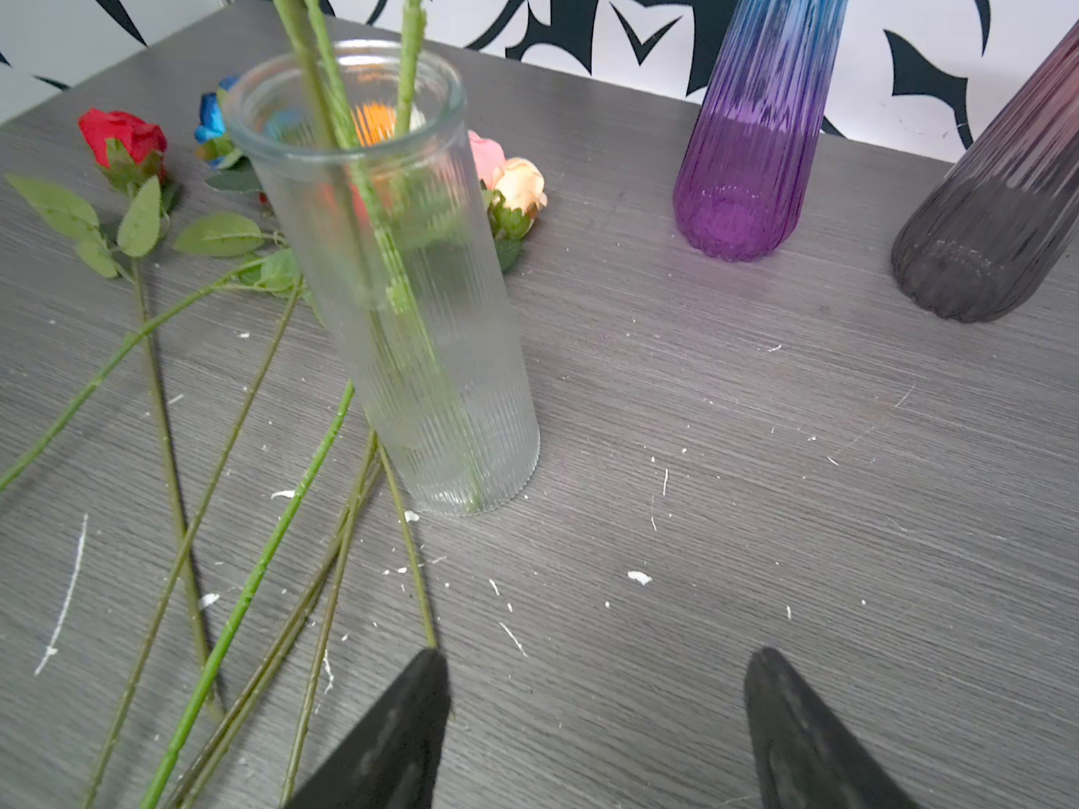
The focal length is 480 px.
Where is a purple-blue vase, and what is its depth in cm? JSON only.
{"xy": [752, 146], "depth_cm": 33.6}
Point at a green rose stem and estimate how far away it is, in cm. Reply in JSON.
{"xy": [325, 444], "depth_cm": 28.4}
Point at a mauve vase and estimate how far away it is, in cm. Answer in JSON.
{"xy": [979, 246], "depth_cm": 33.4}
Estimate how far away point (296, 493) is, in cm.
26.7
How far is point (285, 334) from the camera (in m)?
0.352
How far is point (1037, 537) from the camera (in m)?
0.286
